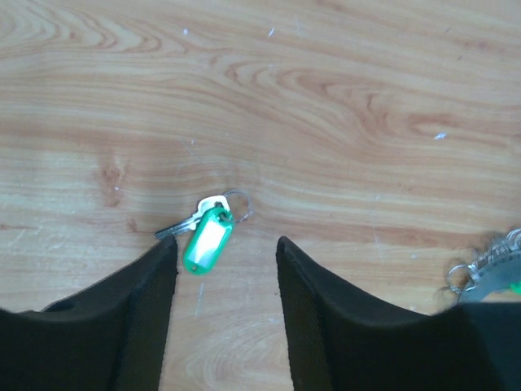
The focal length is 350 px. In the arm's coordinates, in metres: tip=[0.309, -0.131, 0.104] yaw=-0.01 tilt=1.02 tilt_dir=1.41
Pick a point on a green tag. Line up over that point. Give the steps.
Green tag: pixel (216, 224)
Going straight down, the gripper lands at: (198, 242)
Offset right in the image: about 0.011 m
Offset up in the image: about 0.012 m
Image right, in the arm's axes = (cos(yaw), sin(yaw)) = (cos(-0.01), sin(-0.01)) = (1.000, -0.010)
Image up, in the arm's axes = (-sin(yaw), cos(yaw)) = (0.010, 1.000)
Move = offset right * image right + offset up * image up = 0.011 * (1.000, -0.010) + 0.012 * (0.010, 1.000) = (0.011, 0.012) m
New position = tip + move = (0.309, -0.131) + (0.011, 0.012) = (0.320, -0.119) m
Length of the move = sqrt(0.011^2 + 0.012^2) = 0.016 m
Lined up to begin with (within 0.02 m)? 0.016 < 0.02, so yes
